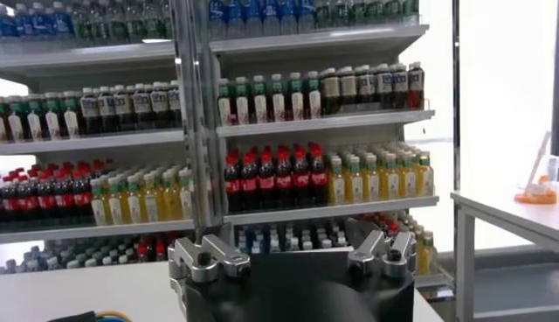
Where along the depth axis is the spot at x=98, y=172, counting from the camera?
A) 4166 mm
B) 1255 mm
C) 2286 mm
B
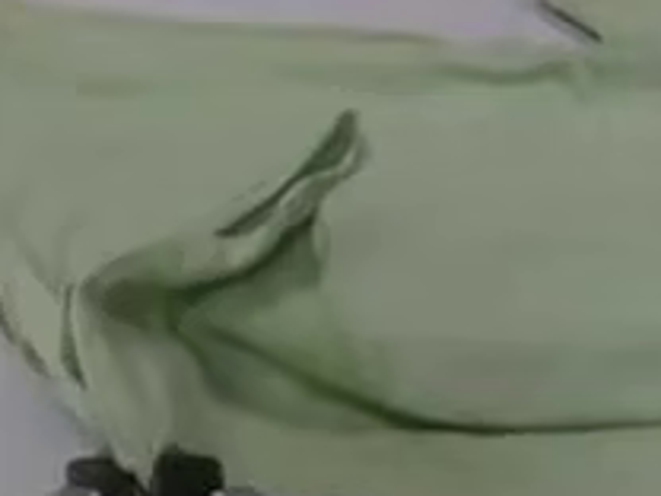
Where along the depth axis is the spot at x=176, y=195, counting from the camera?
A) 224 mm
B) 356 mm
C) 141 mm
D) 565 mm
B
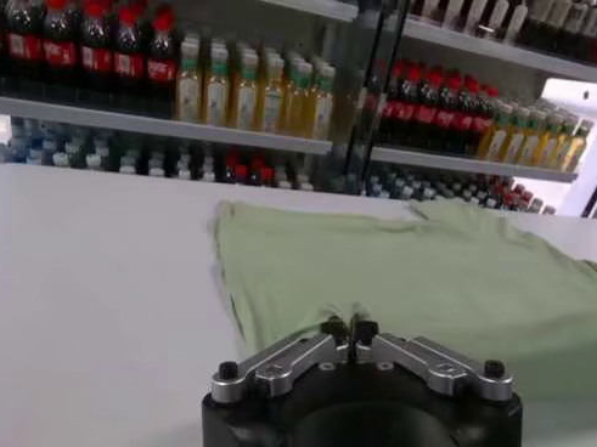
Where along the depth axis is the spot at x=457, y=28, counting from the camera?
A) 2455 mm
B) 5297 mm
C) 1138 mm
C
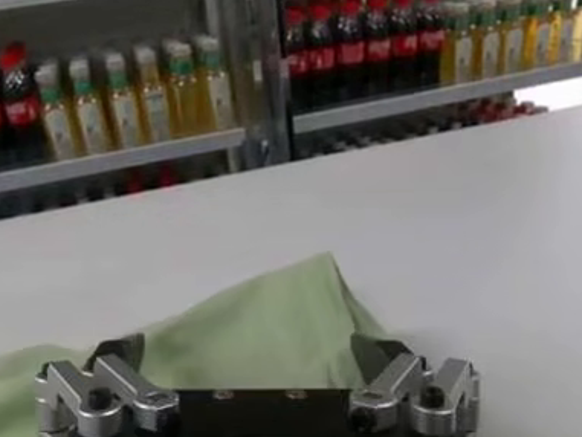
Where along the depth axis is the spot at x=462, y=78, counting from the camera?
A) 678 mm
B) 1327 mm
B
